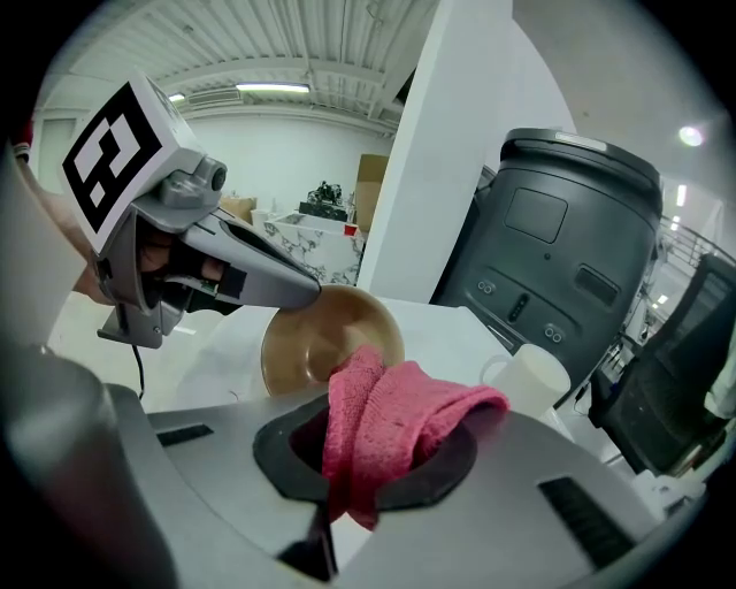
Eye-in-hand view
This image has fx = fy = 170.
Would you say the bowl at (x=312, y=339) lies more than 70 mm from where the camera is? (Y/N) Y
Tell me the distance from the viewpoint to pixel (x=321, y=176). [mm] Approx. 3175 mm
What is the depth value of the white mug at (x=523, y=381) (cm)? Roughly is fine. Approx. 15 cm
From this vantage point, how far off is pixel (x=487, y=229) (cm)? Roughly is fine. Approx. 48 cm
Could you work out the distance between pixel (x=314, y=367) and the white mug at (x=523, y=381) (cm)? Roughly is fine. Approx. 24 cm
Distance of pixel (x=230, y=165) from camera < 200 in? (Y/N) Y
